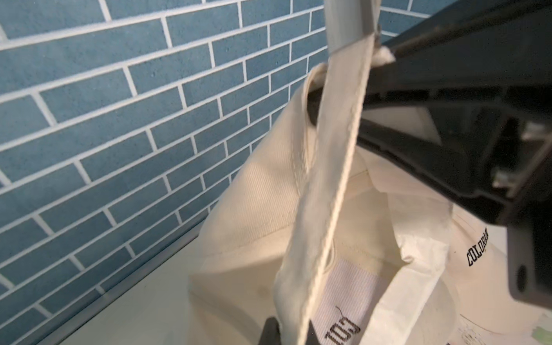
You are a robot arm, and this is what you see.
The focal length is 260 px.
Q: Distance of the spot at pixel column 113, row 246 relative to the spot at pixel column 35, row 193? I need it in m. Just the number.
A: 0.138
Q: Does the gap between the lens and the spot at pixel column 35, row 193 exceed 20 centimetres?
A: yes
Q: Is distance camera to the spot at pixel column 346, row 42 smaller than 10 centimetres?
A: yes
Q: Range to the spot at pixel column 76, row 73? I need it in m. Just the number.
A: 0.293
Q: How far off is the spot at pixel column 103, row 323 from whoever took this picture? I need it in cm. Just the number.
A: 39.3
